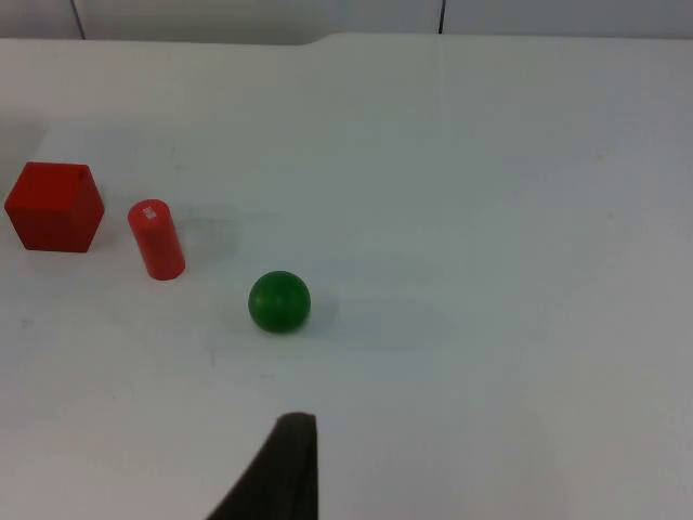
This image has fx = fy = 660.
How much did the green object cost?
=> The photo can't show what it cost.
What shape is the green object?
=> A sphere
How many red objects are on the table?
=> There are two red objects on the table.
Tell me the distance between the green ball seen at (279, 301) and the red cylinder seen at (156, 238).
=> Approx. 10.1 centimetres.
How much extra depth does point (240, 26) have over the green ball seen at (279, 301)?
=> Approx. 28.7 centimetres.
how far away is the red cylinder seen at (156, 238) from the camera in this shot
=> Approx. 46.9 centimetres.
